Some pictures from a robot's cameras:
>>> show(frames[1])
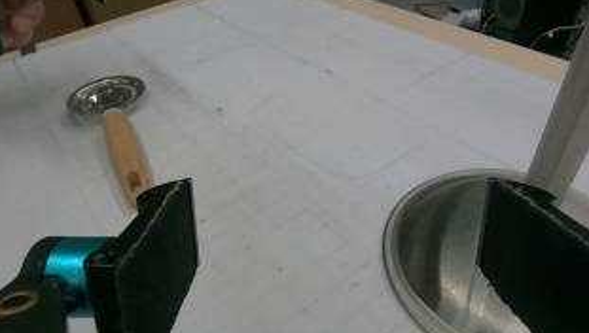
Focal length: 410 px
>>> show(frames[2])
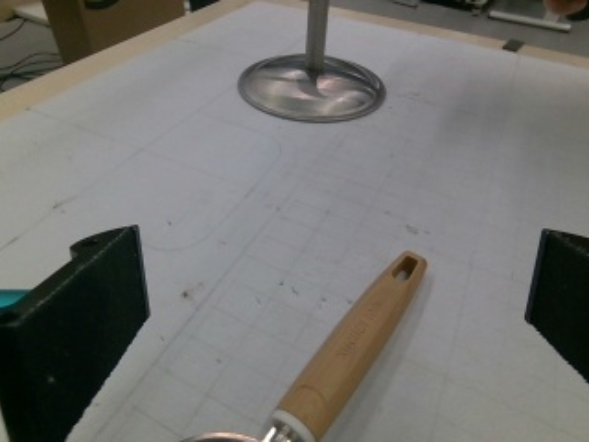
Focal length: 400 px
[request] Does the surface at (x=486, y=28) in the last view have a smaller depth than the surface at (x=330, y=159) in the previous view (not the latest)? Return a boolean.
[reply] false
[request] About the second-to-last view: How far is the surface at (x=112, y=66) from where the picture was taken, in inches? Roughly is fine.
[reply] about 19 inches
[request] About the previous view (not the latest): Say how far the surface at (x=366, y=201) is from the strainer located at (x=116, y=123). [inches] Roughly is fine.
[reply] about 9 inches
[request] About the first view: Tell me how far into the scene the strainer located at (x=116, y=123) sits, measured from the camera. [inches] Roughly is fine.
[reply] about 14 inches
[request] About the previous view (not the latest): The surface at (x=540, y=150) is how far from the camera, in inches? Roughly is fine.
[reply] about 7 inches
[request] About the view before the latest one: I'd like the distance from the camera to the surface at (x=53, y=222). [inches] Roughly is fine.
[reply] about 11 inches
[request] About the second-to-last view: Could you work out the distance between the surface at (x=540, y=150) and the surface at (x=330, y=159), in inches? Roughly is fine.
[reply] about 6 inches
